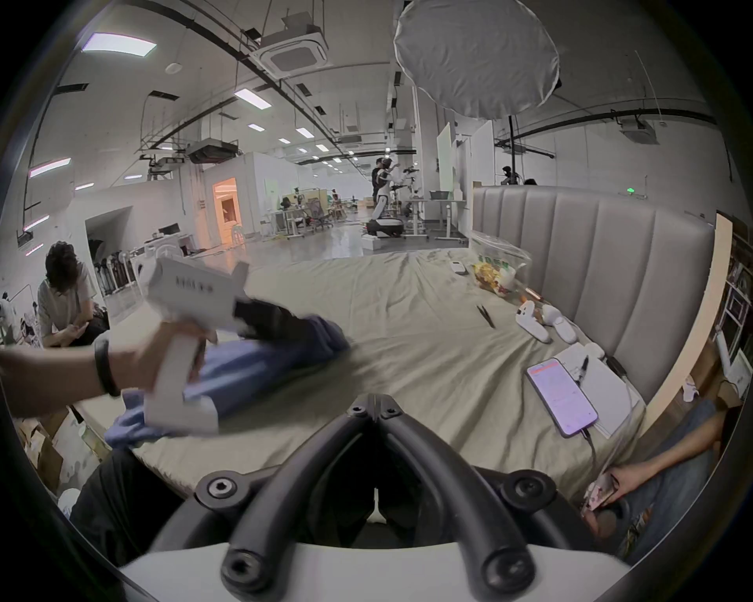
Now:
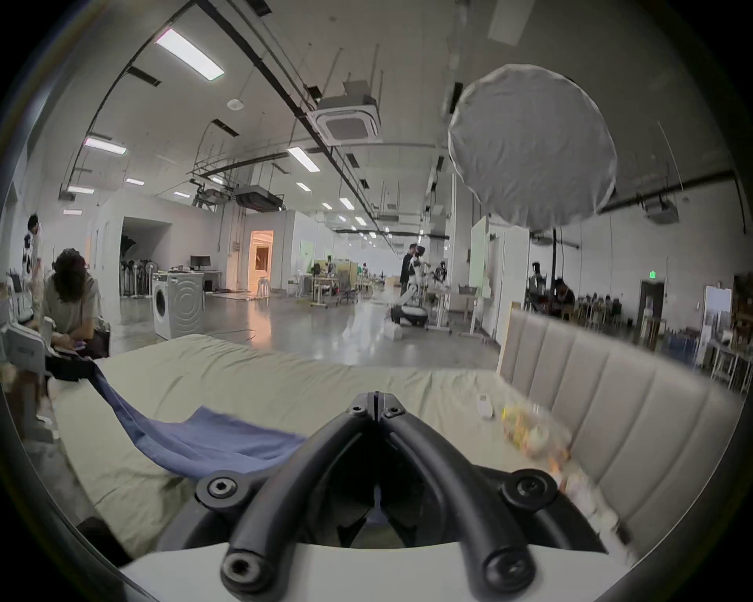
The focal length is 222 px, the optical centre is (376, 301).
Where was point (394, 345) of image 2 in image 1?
[374, 255]
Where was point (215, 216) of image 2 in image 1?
[173, 182]
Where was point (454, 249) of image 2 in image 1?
[422, 158]
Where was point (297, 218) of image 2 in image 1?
[256, 159]
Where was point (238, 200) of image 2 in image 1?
[193, 158]
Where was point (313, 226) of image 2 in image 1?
[275, 163]
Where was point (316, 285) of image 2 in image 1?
[289, 219]
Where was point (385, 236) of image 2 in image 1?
[350, 159]
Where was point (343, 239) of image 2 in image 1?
[307, 170]
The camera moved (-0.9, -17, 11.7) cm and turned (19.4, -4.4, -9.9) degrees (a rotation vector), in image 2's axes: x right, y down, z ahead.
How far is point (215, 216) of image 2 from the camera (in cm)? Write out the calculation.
Same point in image 1: (173, 182)
Lens distortion: too large to triangulate
Depth by eye ~ 611.9 cm
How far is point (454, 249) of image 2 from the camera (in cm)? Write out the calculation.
Same point in image 1: (422, 158)
Lens distortion: too large to triangulate
Depth by eye ~ 550.4 cm
